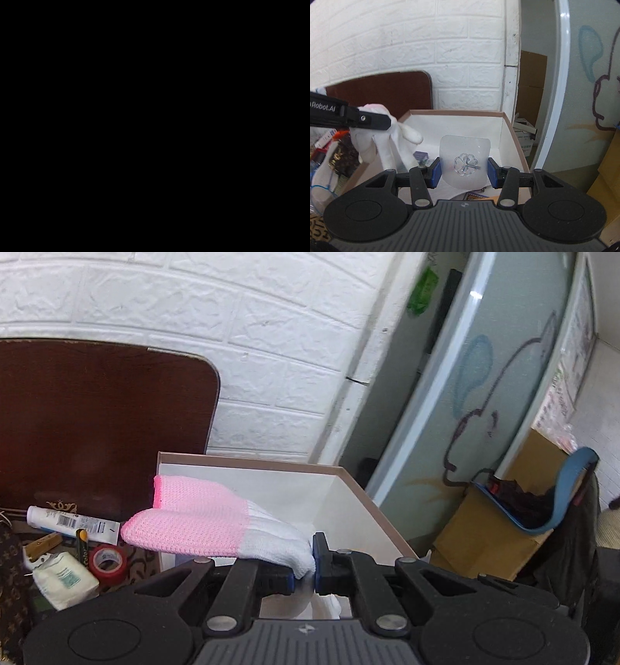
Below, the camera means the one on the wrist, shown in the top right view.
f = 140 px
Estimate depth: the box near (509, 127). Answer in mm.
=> 303 millimeters
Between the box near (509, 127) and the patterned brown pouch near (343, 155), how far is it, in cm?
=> 43.6 centimeters
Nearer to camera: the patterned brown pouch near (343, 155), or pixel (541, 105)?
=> the patterned brown pouch near (343, 155)
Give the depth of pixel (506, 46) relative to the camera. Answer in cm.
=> 34.5 centimeters
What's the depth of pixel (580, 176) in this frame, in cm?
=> 58.0 centimeters
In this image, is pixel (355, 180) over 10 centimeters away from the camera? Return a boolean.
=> true
